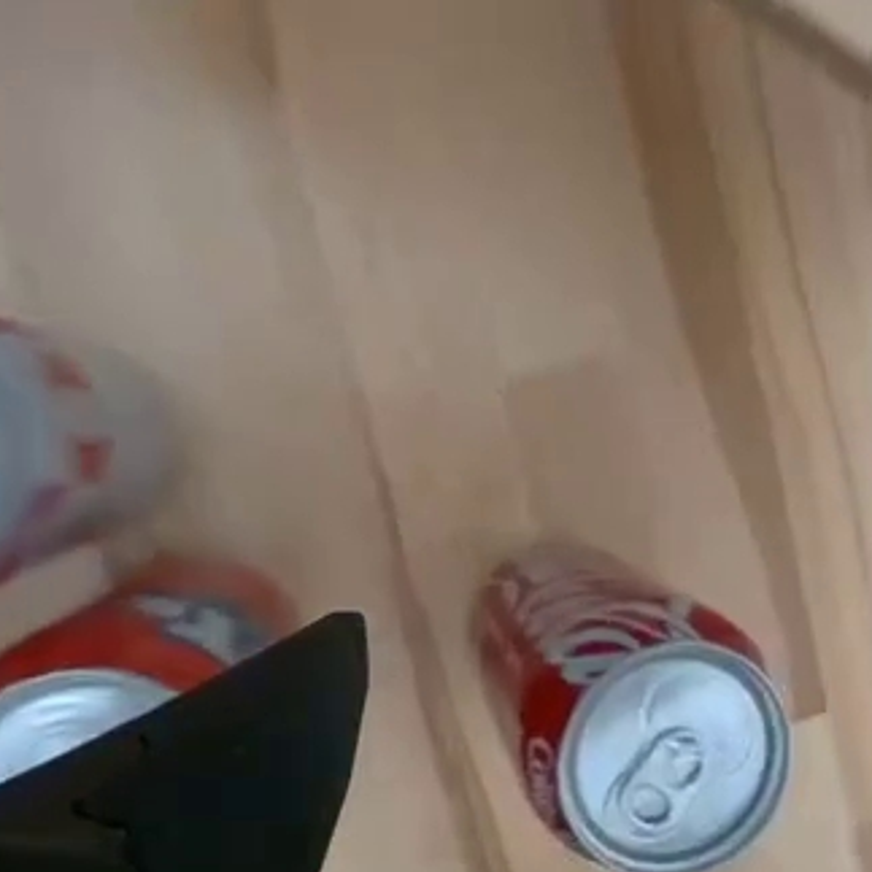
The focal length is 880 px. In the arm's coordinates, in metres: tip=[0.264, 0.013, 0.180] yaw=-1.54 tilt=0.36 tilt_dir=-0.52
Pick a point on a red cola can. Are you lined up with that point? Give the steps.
Red cola can: at (630, 687)
Spot straight below the gripper: (479, 517)
Offset right in the picture ≈ 0.019 m
Offset up in the picture ≈ -0.028 m
Picture right, in the arm's axes = (cos(yaw), sin(yaw)) = (cos(-1.54), sin(-1.54)) = (0.031, -1.000)
Picture up, in the arm's axes = (-sin(yaw), cos(yaw)) = (1.000, 0.031)
Move = offset right × picture right + offset up × picture up = 0.019 × (0.031, -1.000) + (-0.028) × (1.000, 0.031) = (-0.027, -0.020) m
Goal = tip + move = (0.264, 0.013) + (-0.027, -0.020) = (0.237, -0.007) m
Length of the move = √((-0.027)² + (-0.020)²) = 0.034 m
Lined up (within 0.02 m)? 0.034 ≥ 0.02, so no
